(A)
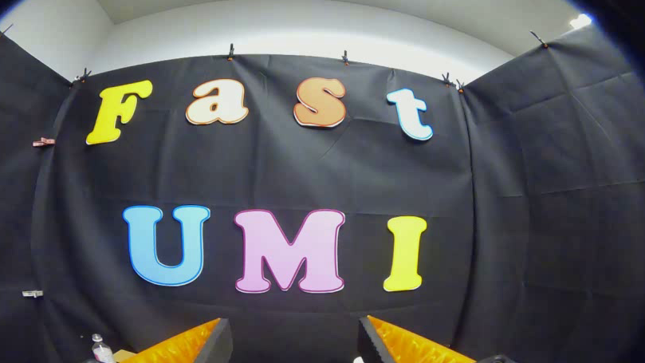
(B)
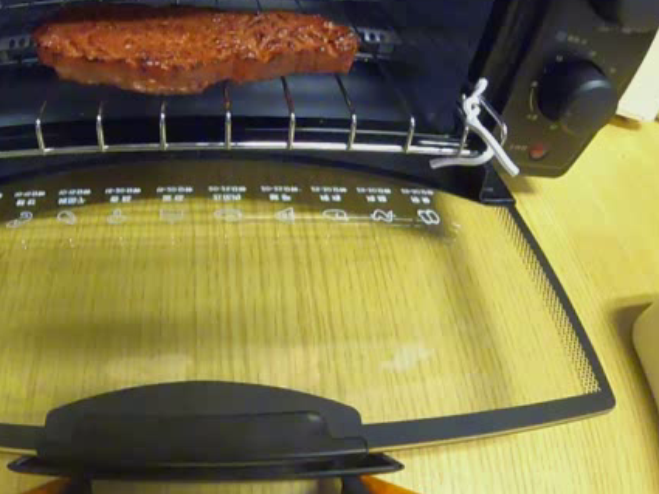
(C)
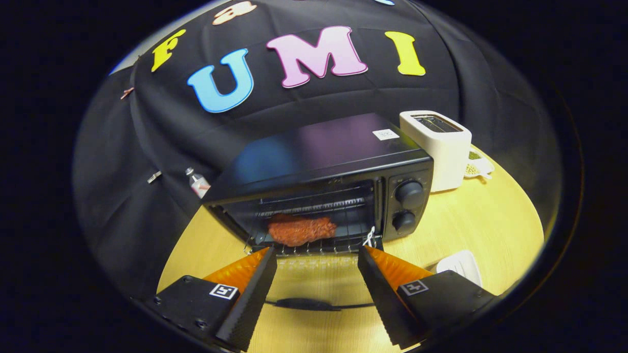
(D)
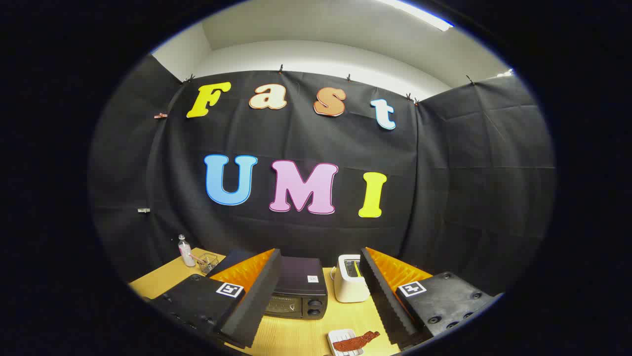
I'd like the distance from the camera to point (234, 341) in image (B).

0.188 m

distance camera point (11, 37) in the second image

0.232 m

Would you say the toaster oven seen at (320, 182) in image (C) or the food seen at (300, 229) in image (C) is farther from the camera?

The food

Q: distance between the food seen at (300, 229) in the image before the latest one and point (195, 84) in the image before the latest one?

0.868 m

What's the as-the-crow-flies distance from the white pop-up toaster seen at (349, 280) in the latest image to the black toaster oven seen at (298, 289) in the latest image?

0.176 m

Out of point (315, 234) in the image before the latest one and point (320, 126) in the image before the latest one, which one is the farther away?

Point (320, 126) in the image before the latest one

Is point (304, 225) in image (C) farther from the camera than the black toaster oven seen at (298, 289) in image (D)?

No

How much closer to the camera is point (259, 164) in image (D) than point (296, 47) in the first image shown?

0.266 m

